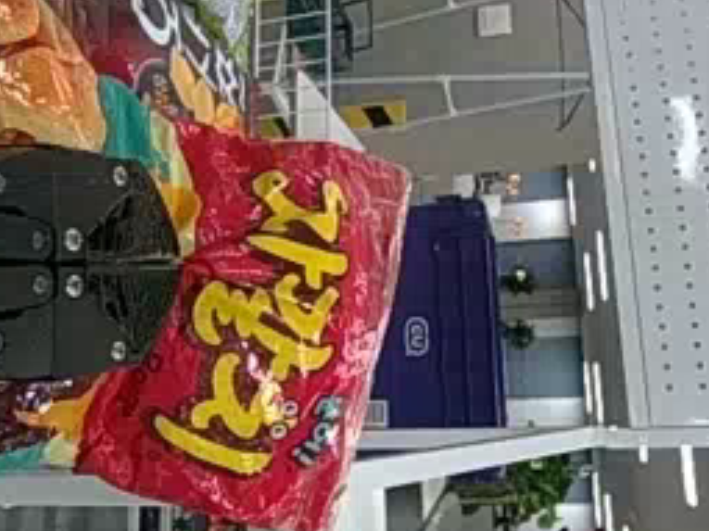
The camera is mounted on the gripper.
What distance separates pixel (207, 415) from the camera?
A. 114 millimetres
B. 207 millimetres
B. 207 millimetres
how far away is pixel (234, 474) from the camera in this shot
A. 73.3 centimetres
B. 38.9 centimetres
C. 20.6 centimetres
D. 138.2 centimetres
C. 20.6 centimetres
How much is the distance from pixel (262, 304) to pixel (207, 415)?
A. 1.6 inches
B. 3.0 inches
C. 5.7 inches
A. 1.6 inches
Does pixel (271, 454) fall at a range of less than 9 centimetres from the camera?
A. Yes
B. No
B. No
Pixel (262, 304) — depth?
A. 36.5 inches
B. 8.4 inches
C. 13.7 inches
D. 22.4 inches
B. 8.4 inches
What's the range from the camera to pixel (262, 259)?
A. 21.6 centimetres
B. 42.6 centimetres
A. 21.6 centimetres
